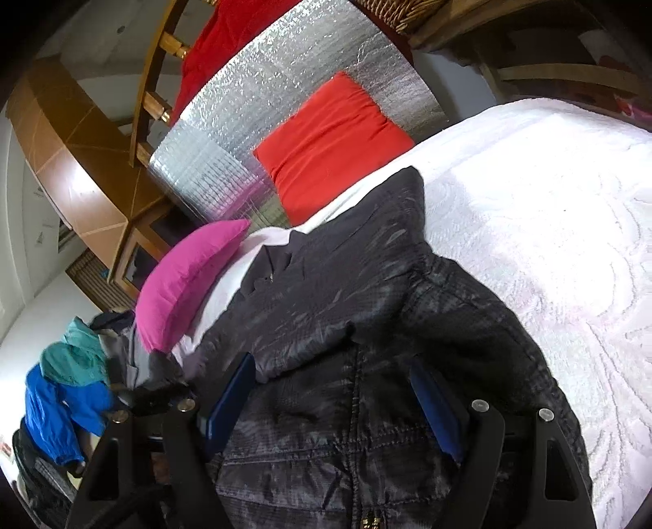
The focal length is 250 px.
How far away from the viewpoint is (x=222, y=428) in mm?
72

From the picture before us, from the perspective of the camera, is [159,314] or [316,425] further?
[159,314]

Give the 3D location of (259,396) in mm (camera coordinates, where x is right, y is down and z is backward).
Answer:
(-63, 97, -201)

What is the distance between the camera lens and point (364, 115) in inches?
21.24

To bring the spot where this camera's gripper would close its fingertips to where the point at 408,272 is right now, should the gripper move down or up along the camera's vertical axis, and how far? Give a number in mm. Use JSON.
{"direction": "up", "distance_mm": 45}

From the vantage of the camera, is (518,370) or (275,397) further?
(275,397)

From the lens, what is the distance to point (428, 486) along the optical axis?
2.92 inches

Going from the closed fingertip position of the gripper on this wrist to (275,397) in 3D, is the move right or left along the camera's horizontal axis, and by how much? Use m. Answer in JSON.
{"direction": "left", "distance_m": 0.046}

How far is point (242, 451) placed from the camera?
16.8cm

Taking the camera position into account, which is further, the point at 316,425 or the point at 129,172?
the point at 129,172

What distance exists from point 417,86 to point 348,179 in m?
0.426

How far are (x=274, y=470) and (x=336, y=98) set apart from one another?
2.593 ft

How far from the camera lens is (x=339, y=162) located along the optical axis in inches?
22.41

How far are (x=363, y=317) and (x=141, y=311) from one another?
22.56 inches

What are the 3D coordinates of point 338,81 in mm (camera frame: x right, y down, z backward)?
(24, -609, -555)

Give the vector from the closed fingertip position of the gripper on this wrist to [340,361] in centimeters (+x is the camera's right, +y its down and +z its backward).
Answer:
(0.6, 1.4, -3.2)

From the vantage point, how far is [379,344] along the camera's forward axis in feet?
0.480

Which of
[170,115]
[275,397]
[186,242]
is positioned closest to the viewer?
[275,397]

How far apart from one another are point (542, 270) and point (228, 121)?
0.921m

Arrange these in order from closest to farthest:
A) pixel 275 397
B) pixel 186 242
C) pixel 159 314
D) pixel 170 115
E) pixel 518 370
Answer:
pixel 518 370
pixel 275 397
pixel 159 314
pixel 186 242
pixel 170 115

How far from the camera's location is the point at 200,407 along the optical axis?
0.073 m

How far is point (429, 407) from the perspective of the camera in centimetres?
8.1

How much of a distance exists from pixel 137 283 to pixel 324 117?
103.9cm

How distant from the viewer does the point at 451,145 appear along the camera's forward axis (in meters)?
0.332

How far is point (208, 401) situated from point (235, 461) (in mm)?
148

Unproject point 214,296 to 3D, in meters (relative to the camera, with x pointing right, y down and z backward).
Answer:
(-0.261, 0.022, -0.524)

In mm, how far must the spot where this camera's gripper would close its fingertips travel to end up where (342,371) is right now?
33
